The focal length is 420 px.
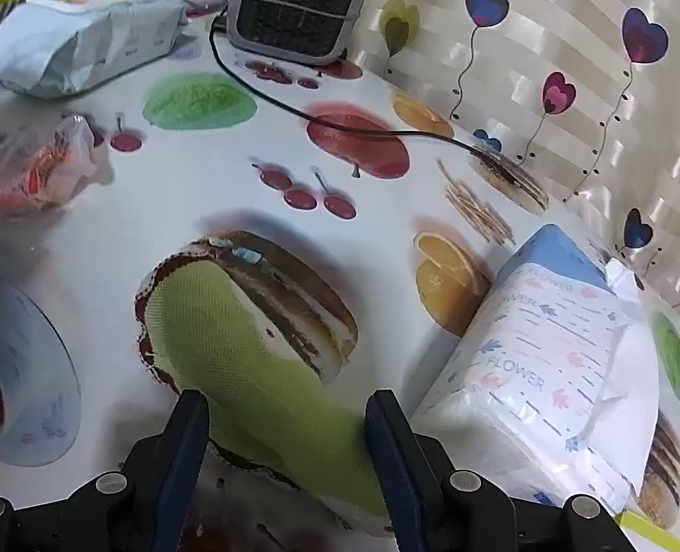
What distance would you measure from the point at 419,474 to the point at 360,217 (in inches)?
7.44

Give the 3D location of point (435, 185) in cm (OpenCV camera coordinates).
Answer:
(7.3, -6.8, 30.9)

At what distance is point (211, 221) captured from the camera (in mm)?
209

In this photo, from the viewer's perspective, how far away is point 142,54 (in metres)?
0.278

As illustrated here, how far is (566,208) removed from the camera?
1.279 ft

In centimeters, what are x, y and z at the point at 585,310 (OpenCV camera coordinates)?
(10.7, 1.3, 16.0)

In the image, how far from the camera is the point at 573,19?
1.109 ft

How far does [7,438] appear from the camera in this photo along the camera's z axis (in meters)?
0.111

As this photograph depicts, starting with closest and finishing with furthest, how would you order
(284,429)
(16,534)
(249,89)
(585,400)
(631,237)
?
(16,534)
(284,429)
(585,400)
(249,89)
(631,237)

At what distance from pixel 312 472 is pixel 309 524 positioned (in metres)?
0.051

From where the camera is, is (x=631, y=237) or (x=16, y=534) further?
(x=631, y=237)

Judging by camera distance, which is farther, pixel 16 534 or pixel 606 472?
pixel 606 472

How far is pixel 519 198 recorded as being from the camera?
1.165 feet

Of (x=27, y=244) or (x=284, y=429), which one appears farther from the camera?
(x=27, y=244)

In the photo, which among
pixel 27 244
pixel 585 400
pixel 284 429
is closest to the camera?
pixel 284 429

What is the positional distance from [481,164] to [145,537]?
15.01 inches

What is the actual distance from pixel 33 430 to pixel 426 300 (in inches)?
7.83

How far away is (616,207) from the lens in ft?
1.467

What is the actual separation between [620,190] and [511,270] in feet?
1.215

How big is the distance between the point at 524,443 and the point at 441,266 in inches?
5.51

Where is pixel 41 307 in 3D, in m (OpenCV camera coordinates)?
(-0.126, 0.012, 0.147)

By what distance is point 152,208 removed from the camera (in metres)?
0.201

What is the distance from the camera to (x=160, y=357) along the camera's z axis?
0.410 ft
